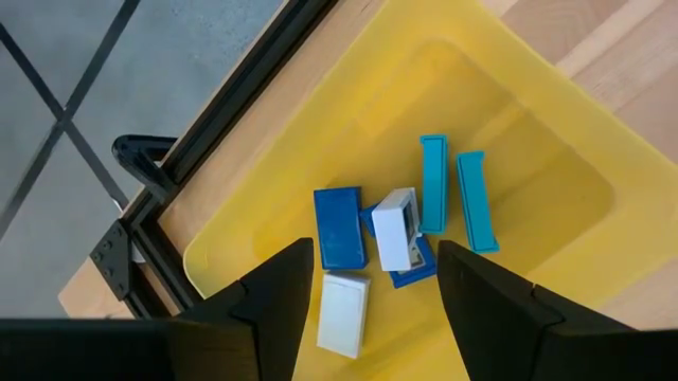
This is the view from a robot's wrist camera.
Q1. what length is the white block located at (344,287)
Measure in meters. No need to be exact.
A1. Approx. 0.06 m.

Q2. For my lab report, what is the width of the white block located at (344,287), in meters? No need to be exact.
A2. Approx. 0.04 m.

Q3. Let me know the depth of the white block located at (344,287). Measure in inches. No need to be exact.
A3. Approx. 10 in.

